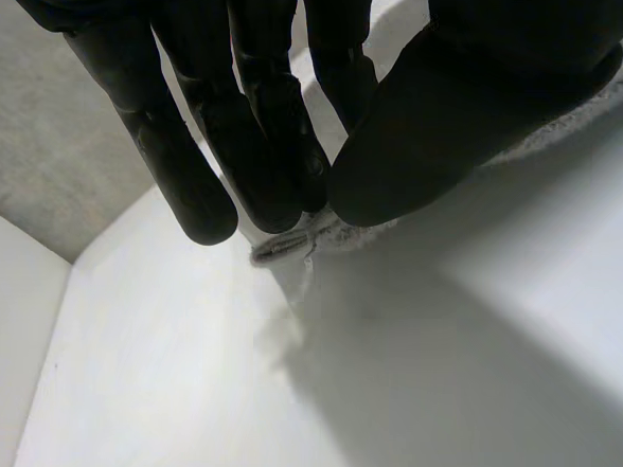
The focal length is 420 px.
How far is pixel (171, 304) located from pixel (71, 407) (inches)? About 4.8 inches
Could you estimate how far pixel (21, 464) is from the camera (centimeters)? About 35.7 centimeters
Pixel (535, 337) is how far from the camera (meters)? About 0.149 meters
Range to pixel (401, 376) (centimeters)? About 17.5 centimeters
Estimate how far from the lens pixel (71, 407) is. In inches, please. About 14.2 inches
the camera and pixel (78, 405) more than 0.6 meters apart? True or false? False
